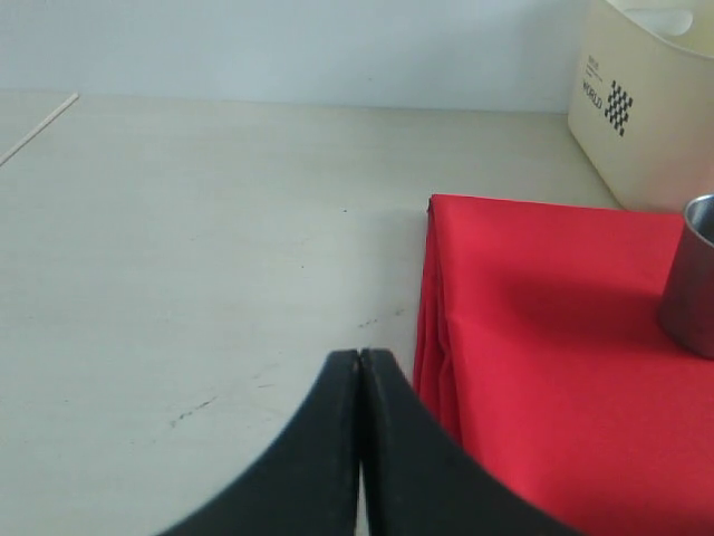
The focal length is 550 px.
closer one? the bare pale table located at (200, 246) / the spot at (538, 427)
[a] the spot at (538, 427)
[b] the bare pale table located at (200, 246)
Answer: a
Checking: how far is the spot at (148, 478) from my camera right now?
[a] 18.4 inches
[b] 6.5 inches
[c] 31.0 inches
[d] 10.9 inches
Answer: d
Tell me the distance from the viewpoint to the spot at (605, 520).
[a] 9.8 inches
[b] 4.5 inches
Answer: a
